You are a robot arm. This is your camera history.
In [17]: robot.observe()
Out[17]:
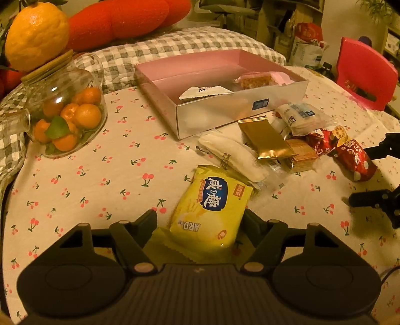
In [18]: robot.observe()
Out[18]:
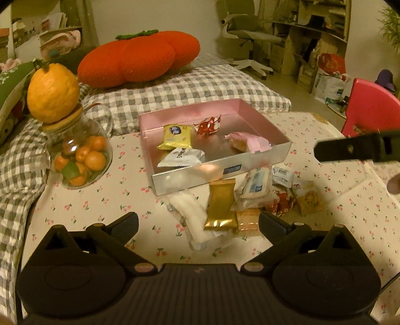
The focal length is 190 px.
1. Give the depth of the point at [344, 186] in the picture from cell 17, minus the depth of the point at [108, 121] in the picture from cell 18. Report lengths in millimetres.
-196mm
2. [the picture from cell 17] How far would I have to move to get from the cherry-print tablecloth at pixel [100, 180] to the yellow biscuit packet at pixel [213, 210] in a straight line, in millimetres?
129mm
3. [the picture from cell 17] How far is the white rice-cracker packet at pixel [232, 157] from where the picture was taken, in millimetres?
183mm
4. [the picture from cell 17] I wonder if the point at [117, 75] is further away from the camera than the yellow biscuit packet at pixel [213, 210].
Yep
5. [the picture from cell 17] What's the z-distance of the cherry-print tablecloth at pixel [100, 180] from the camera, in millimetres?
185mm
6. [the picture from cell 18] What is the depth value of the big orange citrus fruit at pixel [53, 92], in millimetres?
187mm
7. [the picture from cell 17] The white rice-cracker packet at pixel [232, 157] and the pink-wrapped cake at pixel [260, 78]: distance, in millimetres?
163mm
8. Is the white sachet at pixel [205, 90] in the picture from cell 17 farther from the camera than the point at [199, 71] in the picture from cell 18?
Nope
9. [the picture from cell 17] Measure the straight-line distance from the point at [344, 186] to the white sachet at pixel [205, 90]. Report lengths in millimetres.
211mm
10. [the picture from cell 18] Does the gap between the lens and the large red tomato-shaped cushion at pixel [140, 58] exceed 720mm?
Nope
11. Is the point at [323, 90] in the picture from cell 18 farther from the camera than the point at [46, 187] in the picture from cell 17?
Yep
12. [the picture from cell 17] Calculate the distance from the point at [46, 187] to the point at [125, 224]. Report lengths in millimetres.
166mm
